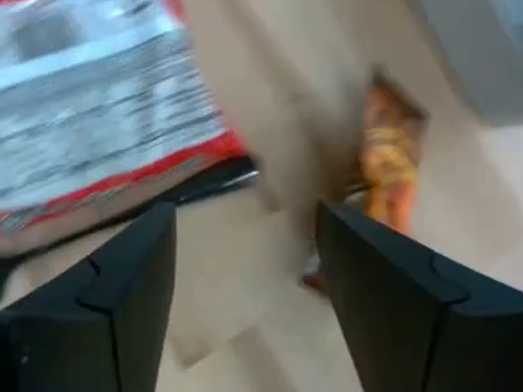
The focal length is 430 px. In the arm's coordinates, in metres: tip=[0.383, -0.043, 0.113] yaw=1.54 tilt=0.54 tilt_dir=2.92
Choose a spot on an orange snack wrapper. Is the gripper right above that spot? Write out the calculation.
Orange snack wrapper: at (391, 161)
Going straight down, the gripper lands at: (207, 227)
Offset right in the image ≈ 0.092 m
Offset up in the image ≈ 0.034 m
Image right, in the arm's axes = (cos(yaw), sin(yaw)) = (cos(1.54), sin(1.54)) = (0.031, 1.000)
Image up, in the arm's axes = (-sin(yaw), cos(yaw)) = (-1.000, 0.031)
Move = offset right × image right + offset up × image up = 0.092 × (0.031, 1.000) + 0.034 × (-1.000, 0.031) = (-0.031, 0.093) m
Goal = tip + move = (0.383, -0.043) + (-0.031, 0.093) = (0.352, 0.050) m
Length of the move = √((-0.031)² + 0.093²) = 0.098 m
Lined up (within 0.02 m)? 0.098 ≥ 0.02, so no
